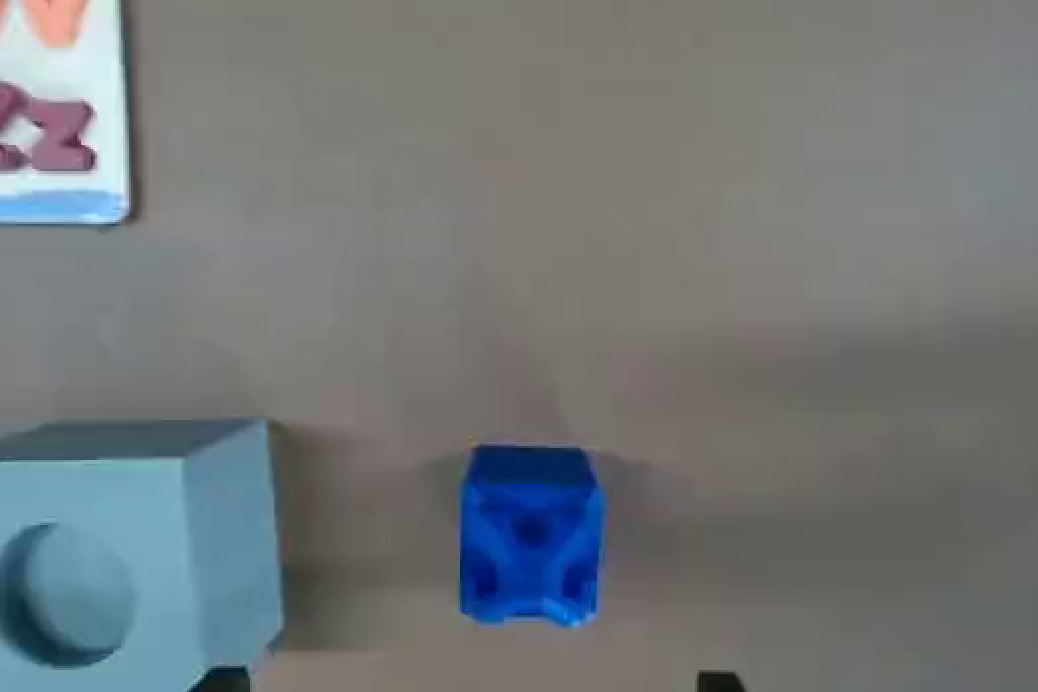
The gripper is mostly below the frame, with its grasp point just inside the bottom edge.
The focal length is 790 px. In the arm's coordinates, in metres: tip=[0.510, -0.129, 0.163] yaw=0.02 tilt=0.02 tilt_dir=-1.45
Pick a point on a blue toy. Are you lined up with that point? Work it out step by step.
Blue toy: at (529, 533)
Spot straight below the gripper: (497, 552)
Gap right in the image ≈ 0.010 m
Gap up in the image ≈ 0.005 m
Image right, in the arm's axes = (cos(yaw), sin(yaw)) = (cos(0.02), sin(0.02)) = (1.000, 0.020)
Image up, in the arm's axes = (-sin(yaw), cos(yaw)) = (-0.020, 1.000)
Move = gap right × image right + gap up × image up = 0.010 × (1.000, 0.020) + 0.005 × (-0.020, 1.000) = (0.010, 0.005) m
Target = tip + move = (0.510, -0.129) + (0.010, 0.005) = (0.520, -0.124) m
Distance to move = √(0.010² + 0.005²) = 0.011 m
Lined up (within 0.02 m)? 0.011 < 0.02, so yes
